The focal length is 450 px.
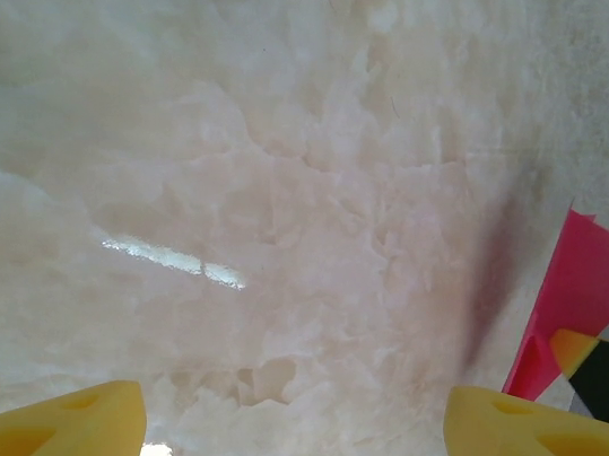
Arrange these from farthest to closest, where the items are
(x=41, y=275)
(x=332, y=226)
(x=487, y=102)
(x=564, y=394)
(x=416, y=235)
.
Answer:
1. (x=564, y=394)
2. (x=487, y=102)
3. (x=416, y=235)
4. (x=332, y=226)
5. (x=41, y=275)

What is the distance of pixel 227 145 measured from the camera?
0.638 ft

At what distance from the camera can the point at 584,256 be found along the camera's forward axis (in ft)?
1.01

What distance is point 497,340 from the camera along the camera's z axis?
42.4 centimetres

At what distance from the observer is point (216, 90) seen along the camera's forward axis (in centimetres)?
18.7

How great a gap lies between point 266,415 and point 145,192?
0.460 ft

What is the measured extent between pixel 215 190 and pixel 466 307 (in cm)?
25.8

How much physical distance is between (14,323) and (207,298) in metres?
0.08

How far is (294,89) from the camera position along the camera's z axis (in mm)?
214

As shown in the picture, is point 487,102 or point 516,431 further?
point 487,102

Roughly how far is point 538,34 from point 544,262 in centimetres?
22.4

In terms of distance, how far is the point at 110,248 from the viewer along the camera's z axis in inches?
6.63

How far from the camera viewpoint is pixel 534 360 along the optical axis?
0.32 metres

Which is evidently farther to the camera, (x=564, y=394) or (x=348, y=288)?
(x=564, y=394)

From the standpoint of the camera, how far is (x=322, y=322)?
0.26 metres

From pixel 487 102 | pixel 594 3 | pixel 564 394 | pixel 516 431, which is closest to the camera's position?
pixel 516 431

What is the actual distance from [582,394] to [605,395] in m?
0.01

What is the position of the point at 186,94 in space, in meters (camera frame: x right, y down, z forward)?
(-0.047, -0.053, 0.178)

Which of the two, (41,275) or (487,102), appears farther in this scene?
(487,102)

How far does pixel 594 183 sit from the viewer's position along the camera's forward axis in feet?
1.73

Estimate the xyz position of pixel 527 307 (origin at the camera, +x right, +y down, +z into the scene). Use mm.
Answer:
(228, 82, 457)

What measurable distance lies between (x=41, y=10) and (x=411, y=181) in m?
0.21

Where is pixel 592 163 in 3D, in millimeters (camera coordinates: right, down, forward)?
(327, -73, 512)
